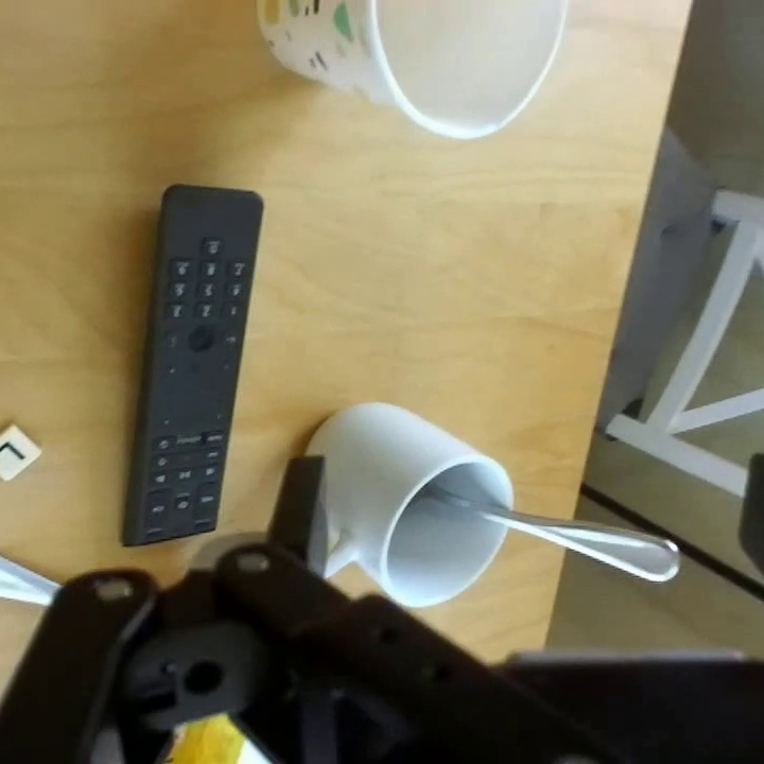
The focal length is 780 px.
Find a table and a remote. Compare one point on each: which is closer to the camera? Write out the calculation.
Table: at (387, 277), depth ≈ 43.1 cm
Remote: at (195, 365), depth ≈ 35.8 cm
Comparison: 35.8 < 43.1
Closer to the camera: remote
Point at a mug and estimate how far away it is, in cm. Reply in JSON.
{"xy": [371, 462], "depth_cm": 39.5}
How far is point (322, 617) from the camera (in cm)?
9.6
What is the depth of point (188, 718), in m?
0.117
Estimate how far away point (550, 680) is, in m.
0.092
